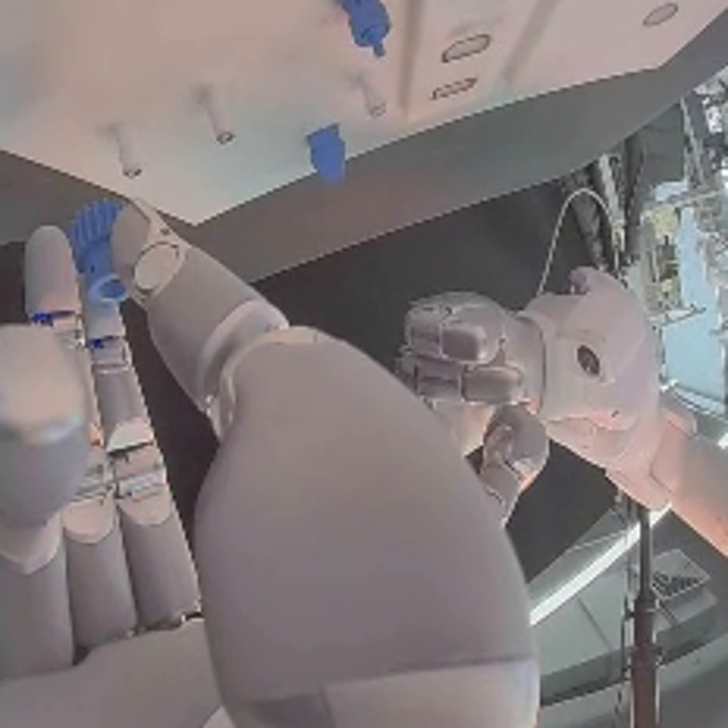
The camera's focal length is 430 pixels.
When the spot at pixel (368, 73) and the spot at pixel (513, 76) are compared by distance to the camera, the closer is the spot at pixel (368, 73).
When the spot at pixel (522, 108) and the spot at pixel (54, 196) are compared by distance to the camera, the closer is the spot at pixel (54, 196).
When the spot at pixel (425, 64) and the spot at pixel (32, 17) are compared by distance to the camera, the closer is the spot at pixel (32, 17).
